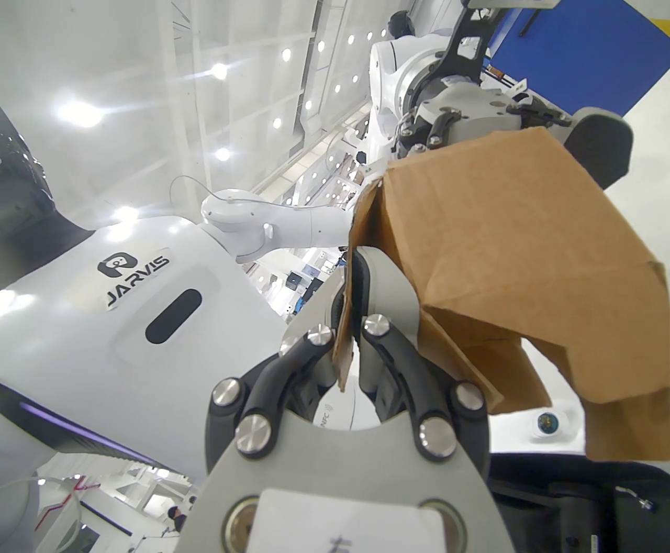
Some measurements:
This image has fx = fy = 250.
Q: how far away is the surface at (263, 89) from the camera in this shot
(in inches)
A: 175.1 in.
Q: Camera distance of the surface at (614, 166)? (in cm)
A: 15.0 cm.
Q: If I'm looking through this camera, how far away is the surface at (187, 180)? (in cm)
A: 422.0 cm.
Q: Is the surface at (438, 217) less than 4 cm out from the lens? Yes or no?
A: No.
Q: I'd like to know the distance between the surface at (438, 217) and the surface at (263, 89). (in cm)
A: 570.2 cm.
